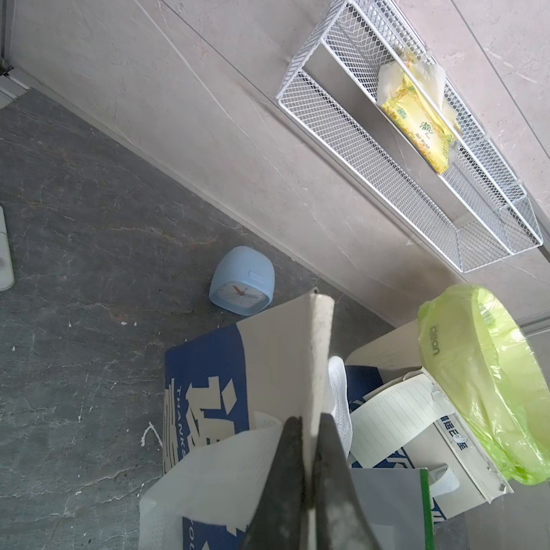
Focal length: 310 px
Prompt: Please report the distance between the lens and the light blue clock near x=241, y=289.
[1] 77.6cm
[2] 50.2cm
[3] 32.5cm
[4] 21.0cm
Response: [2]

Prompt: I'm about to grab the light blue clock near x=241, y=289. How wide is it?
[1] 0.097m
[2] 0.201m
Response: [1]

